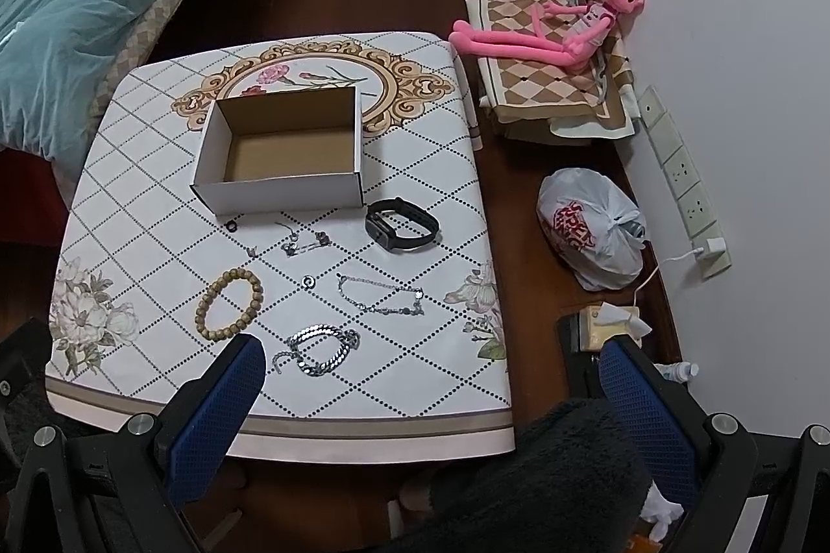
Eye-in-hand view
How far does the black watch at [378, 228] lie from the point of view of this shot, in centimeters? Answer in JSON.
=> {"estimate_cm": 39.5}
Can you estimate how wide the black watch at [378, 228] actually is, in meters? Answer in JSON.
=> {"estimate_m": 0.076}
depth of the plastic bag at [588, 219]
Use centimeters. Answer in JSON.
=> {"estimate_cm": 75.3}
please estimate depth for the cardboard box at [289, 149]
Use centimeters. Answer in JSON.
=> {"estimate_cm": 46.0}
